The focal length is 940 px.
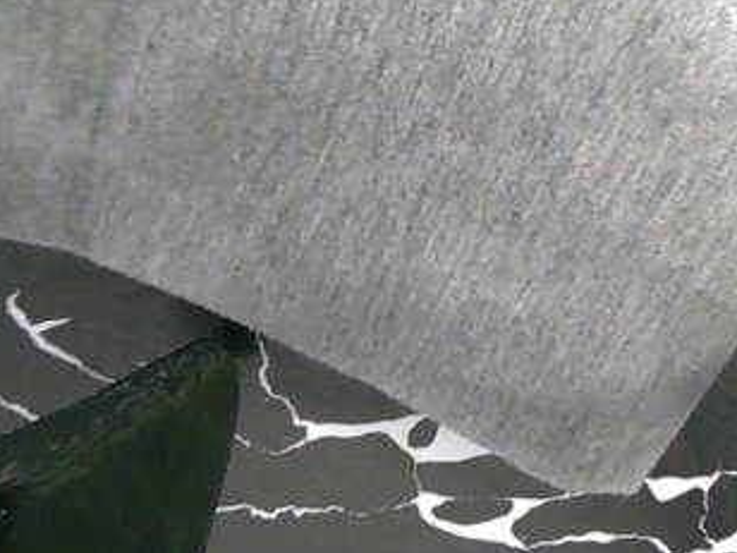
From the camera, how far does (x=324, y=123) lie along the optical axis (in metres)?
0.132

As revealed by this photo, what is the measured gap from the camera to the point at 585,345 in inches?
5.57

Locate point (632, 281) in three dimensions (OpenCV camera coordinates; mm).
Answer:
(39, 1, 135)

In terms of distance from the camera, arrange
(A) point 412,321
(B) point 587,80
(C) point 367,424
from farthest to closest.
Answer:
(C) point 367,424 > (A) point 412,321 > (B) point 587,80

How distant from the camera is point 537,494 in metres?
0.172

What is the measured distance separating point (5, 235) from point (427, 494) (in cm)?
8.3

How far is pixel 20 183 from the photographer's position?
0.137m

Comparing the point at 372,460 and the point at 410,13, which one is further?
the point at 372,460

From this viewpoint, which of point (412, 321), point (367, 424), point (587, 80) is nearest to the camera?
point (587, 80)

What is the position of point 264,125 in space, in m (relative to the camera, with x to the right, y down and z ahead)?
(-0.014, -0.021, 0.133)

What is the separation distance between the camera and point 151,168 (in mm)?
137

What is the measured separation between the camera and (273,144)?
0.439ft

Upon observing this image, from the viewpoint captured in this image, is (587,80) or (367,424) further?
(367,424)

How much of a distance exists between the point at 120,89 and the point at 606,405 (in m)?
0.086

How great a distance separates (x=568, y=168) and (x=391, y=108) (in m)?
0.026

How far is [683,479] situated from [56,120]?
0.122 meters

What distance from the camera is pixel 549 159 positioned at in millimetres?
129

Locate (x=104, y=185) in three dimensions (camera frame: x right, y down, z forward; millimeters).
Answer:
(-37, -13, 139)

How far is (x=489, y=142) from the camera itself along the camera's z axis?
5.09 inches

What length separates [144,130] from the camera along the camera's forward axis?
0.442ft

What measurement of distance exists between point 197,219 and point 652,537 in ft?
0.343

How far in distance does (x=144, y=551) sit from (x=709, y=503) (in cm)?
10.7
